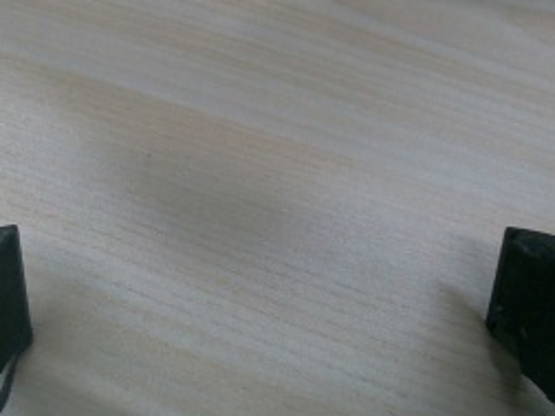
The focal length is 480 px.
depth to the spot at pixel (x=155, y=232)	0.104 meters
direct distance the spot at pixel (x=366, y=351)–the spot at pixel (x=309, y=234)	0.027 meters
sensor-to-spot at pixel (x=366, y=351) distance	0.099 meters
